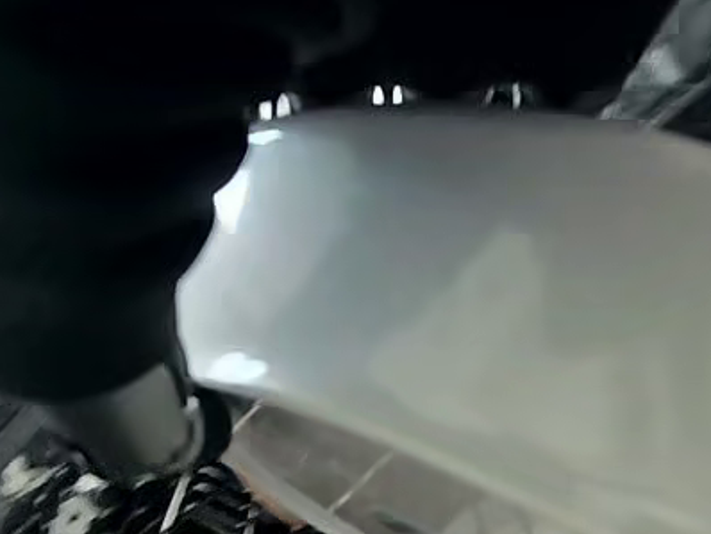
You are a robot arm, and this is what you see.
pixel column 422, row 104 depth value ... 8.4 cm
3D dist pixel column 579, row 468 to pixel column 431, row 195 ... 4.0 cm
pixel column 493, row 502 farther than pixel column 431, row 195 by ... 6.7 cm
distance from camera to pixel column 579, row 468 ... 6.6 cm
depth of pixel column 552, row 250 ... 7.4 cm
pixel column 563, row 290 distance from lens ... 7.2 cm
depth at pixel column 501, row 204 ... 7.6 cm
